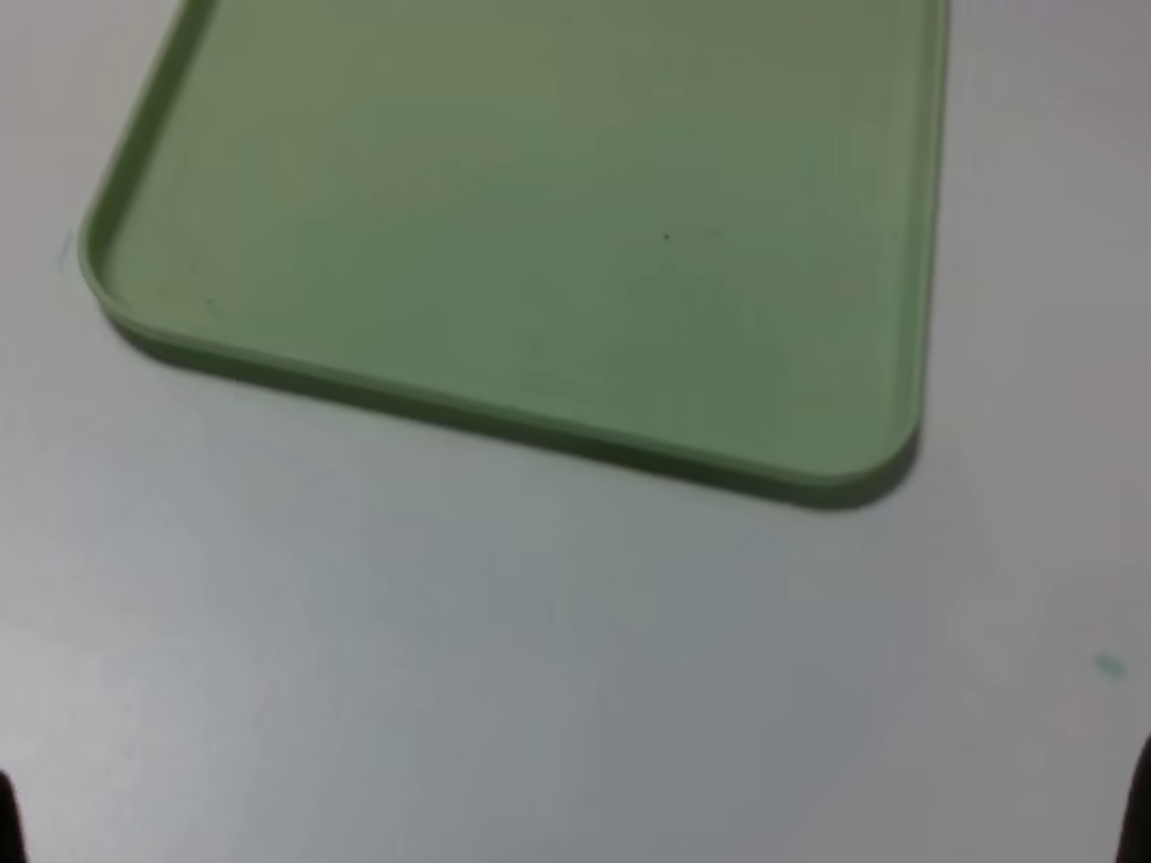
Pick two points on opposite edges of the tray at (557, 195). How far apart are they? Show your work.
Actual size ~ 28.2 cm
Edges: (95, 205), (933, 256)
Apparent size = sqrt((933 - 95)**2 + (256 - 205)**2) = 840 px
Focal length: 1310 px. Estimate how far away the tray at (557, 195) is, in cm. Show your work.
Depth = focal length * actual size / apparent size = 1310 * 28.2 / 840 = 44.0 cm
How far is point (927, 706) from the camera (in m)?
0.389
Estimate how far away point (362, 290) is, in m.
0.432
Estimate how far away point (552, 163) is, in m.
0.464
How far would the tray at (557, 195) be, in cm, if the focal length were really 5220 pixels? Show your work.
Depth = focal length * actual size / apparent size = 5220 * 28.2 / 840 = 175.2 cm
